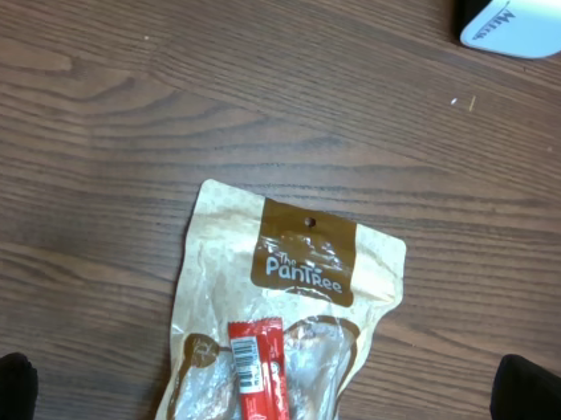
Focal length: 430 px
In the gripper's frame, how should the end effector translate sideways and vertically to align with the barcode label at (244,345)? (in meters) Left by 0.008 m / down by 0.109 m
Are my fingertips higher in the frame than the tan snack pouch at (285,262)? No
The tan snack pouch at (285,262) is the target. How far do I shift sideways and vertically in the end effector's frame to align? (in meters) Right by 0.017 m / down by 0.070 m
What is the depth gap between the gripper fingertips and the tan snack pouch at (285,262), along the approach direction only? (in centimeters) 16.8 cm
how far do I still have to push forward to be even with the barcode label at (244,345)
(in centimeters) 13.4 cm
